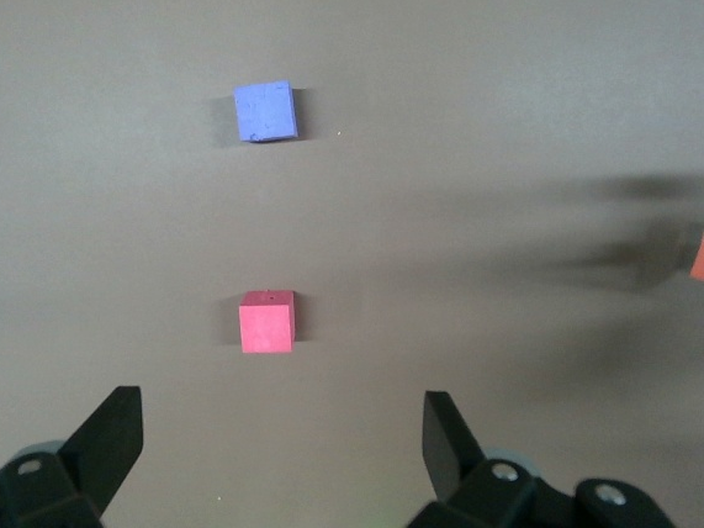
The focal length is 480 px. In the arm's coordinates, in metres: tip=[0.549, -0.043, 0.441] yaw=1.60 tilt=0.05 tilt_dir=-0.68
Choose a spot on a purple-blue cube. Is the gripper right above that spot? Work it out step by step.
Purple-blue cube: pixel (264, 105)
Spot straight below the gripper: (317, 240)
Offset right in the picture ≈ -0.053 m
Offset up in the picture ≈ 0.160 m
Picture right, in the arm's axes = (cos(yaw), sin(yaw)) = (cos(1.60), sin(1.60)) = (-0.029, 1.000)
Picture up, in the arm's axes = (-sin(yaw), cos(yaw)) = (-1.000, -0.029)
Move = offset right × picture right + offset up × picture up = -0.053 × (-0.029, 1.000) + 0.160 × (-1.000, -0.029) = (-0.158, -0.058) m
New position = tip + move = (0.549, -0.043) + (-0.158, -0.058) = (0.391, -0.101) m
Length of the move = √((-0.158)² + (-0.058)²) = 0.168 m
Lined up (within 0.02 m)? 0.168 ≥ 0.02, so no
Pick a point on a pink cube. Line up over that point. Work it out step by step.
Pink cube: pixel (266, 317)
Spot straight below the gripper: (317, 240)
Offset right in the picture ≈ -0.060 m
Offset up in the picture ≈ -0.082 m
Picture right, in the arm's axes = (cos(yaw), sin(yaw)) = (cos(1.60), sin(1.60)) = (-0.029, 1.000)
Picture up, in the arm's axes = (-sin(yaw), cos(yaw)) = (-1.000, -0.029)
Move = offset right × picture right + offset up × picture up = -0.060 × (-0.029, 1.000) + (-0.082) × (-1.000, -0.029) = (0.084, -0.058) m
New position = tip + move = (0.549, -0.043) + (0.084, -0.058) = (0.633, -0.101) m
Length of the move = √(0.084² + (-0.058)²) = 0.102 m
Already lined up (within 0.02 m)? 0.102 ≥ 0.02, so no
